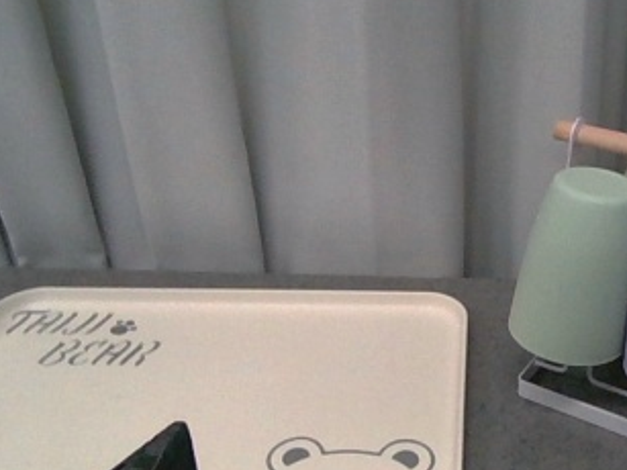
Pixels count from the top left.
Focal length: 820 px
Q1. What's the 3D distance the surface at (554,393) to the surface at (148,133)?
A1. 0.373 meters

Q2. Is the surface at (554,393) nearer to the camera than the surface at (148,133), or the other way round?
A2. the surface at (554,393)

Q3. What's the camera's distance to the surface at (123,313)?
A3. 0.694 meters

Q4. Please report the distance between the lens and the surface at (143,452).
A4. 0.094 meters

